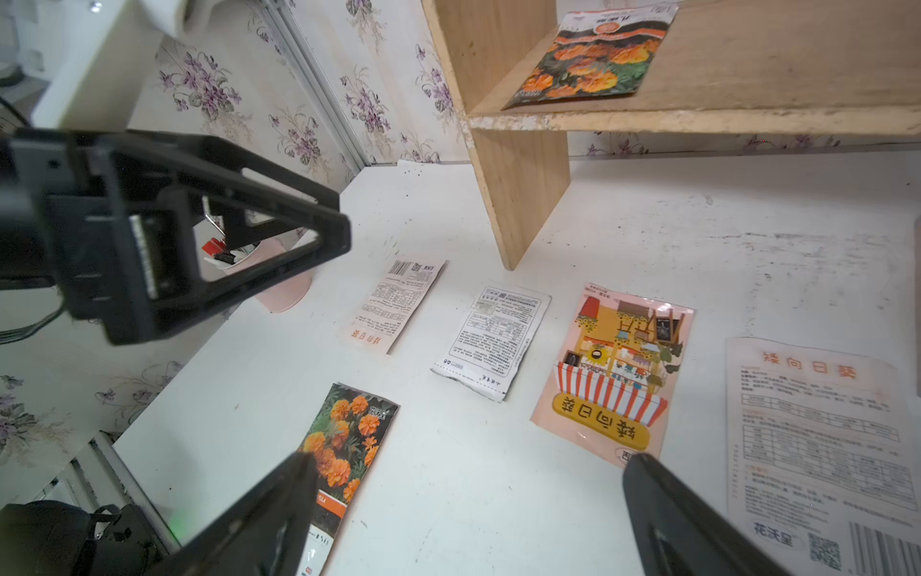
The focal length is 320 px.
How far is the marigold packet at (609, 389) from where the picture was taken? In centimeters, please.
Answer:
About 32.6 centimeters
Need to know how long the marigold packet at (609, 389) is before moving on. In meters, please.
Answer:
About 0.171 meters
